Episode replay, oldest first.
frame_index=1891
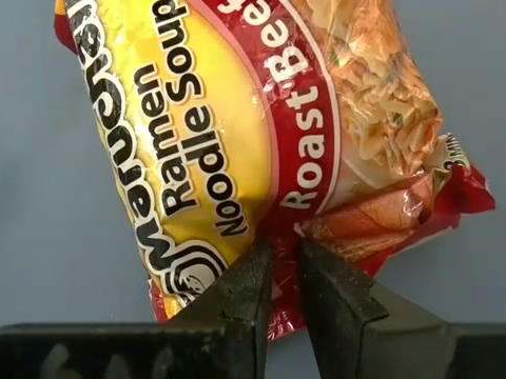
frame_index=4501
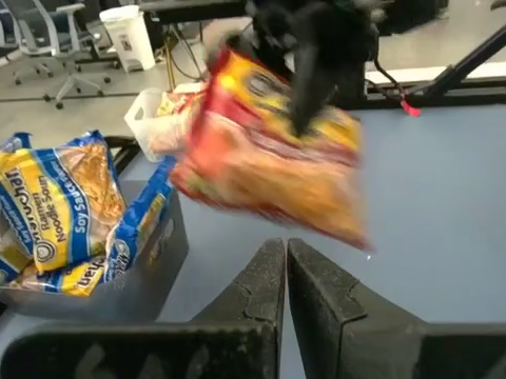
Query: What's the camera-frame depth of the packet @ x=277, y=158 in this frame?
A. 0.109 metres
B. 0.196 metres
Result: B
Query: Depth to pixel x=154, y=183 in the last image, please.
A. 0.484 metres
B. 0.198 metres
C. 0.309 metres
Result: C
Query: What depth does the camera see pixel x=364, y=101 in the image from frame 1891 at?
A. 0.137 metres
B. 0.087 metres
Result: B
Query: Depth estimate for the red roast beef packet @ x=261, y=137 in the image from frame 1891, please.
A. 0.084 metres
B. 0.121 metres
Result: A
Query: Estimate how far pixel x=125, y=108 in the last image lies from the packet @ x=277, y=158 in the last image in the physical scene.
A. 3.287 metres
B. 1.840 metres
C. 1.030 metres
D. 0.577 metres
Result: A
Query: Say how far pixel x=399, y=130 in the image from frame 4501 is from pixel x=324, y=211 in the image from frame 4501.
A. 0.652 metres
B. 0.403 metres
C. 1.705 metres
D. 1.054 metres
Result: B
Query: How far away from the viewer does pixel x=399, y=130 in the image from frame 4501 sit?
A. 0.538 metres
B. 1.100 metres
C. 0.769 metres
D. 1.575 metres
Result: A
